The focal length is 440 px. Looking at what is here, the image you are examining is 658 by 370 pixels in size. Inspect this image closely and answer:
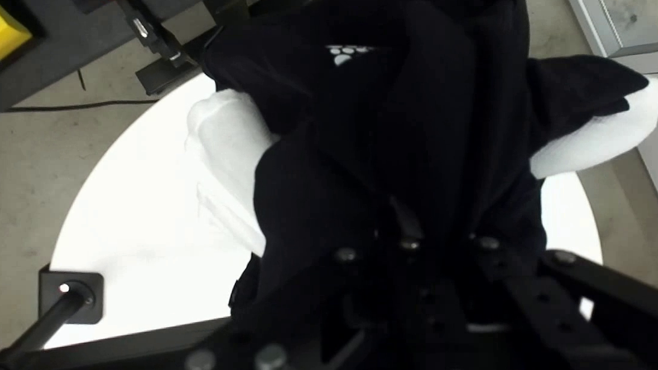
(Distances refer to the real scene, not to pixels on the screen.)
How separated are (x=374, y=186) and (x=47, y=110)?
1477 mm

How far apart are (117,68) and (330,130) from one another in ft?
4.47

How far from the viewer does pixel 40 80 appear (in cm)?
48.4

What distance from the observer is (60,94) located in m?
1.33

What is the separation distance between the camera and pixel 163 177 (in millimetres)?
659

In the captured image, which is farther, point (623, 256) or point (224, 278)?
point (623, 256)

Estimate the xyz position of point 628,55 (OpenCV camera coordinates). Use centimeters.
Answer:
(102.5, -44.3, 147.9)

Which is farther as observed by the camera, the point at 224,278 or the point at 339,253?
the point at 224,278

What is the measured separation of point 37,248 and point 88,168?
0.30 metres

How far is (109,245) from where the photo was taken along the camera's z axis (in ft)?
2.18

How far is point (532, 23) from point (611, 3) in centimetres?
30.8

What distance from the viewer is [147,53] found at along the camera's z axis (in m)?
1.33

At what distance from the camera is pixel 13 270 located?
1413 mm

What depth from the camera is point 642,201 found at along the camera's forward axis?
5.330 ft

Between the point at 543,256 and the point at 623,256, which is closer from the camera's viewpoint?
the point at 543,256

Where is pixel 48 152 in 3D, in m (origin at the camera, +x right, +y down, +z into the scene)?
(-0.848, -0.099, 1.355)

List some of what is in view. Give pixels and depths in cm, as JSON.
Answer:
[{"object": "rod", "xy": [52, 318], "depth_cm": 60.2}]

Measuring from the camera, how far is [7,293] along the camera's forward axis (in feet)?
4.67
